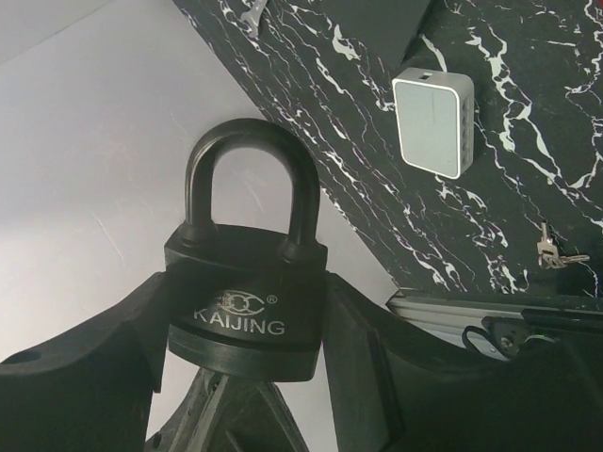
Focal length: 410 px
Input: The white box seen at [431, 122]: how wide? Use a full sentence.
Output: The white box seen at [431, 122] has a width of 3 inches.
Input: Estimate the distance from the camera to the white box seen at [431, 122]. Use a full sentence.
Output: The camera is separated from the white box seen at [431, 122] by 15 inches.
Input: How far is the black padlock seen at [245, 273] from where the picture was taken? Use a full sentence.
Output: The black padlock seen at [245, 273] appears at a camera distance of 5 inches.
Input: Estimate how far from the lens the key seen at [547, 250] is. Use a full sentence.
Output: The z-distance from the camera to the key seen at [547, 250] is 16 inches.
